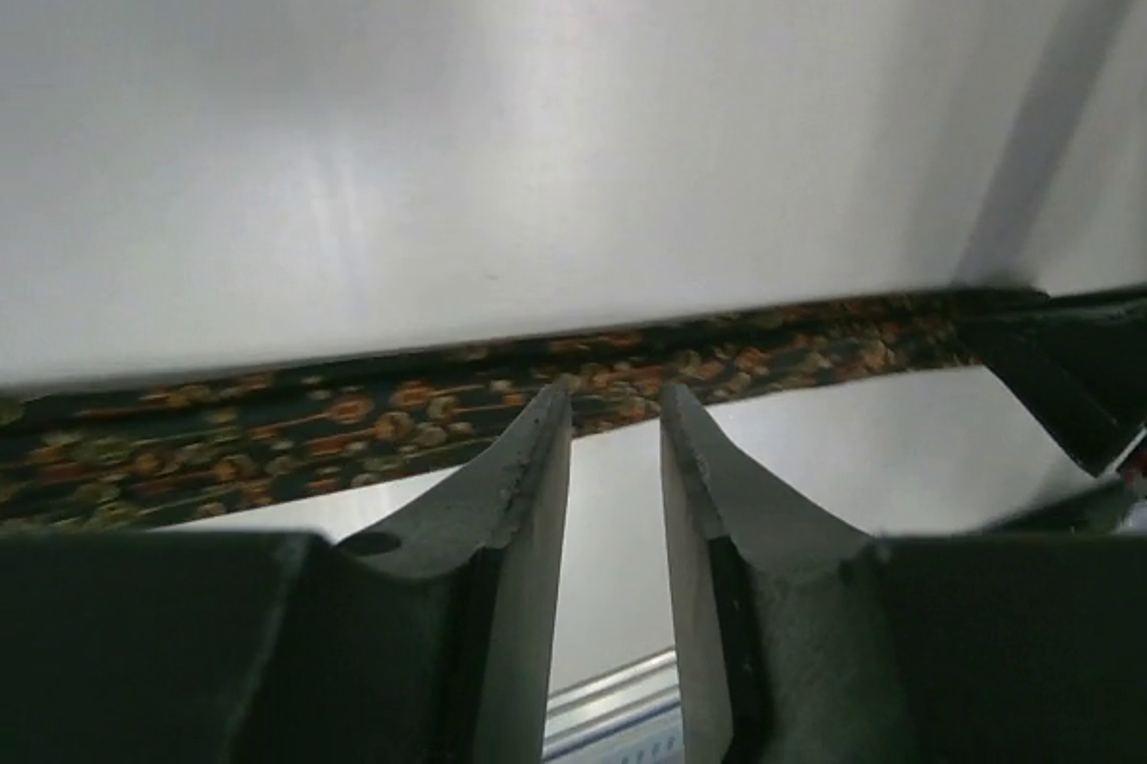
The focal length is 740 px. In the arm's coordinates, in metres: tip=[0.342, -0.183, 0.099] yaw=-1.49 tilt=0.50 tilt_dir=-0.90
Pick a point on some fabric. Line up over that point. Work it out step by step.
Fabric: pixel (160, 455)
Going straight down, the gripper lands at: (509, 214)
Offset right in the image ≈ -0.105 m
Offset up in the image ≈ -0.042 m
Image right, in the arm's axes = (cos(yaw), sin(yaw)) = (cos(-1.49), sin(-1.49)) = (0.081, -0.997)
Image up, in the arm's axes = (-sin(yaw), cos(yaw)) = (0.997, 0.081)
Move = offset right × image right + offset up × image up = -0.105 × (0.081, -0.997) + (-0.042) × (0.997, 0.081) = (-0.050, 0.101) m
New position = tip + move = (0.342, -0.183) + (-0.050, 0.101) = (0.292, -0.082) m
Length of the move = √((-0.050)² + 0.101²) = 0.113 m
Lined up already (within 0.02 m)? 0.113 ≥ 0.02, so no
